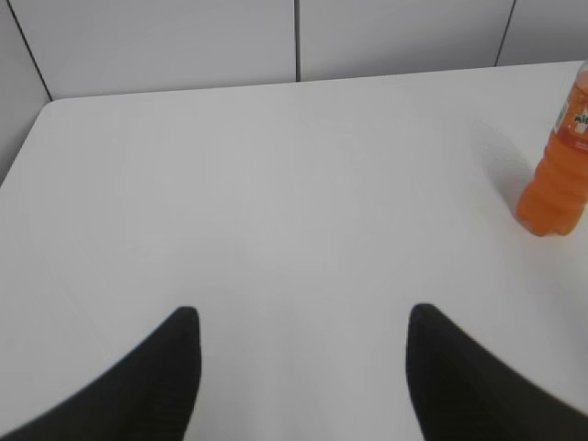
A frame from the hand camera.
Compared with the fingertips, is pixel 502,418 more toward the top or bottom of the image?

Bottom

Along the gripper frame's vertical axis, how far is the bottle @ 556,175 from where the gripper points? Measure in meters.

0.053 meters down

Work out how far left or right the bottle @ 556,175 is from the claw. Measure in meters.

0.243 meters to the right

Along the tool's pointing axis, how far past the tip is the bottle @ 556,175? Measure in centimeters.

Approximately 31.4 centimeters

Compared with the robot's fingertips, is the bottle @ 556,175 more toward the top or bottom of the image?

Top

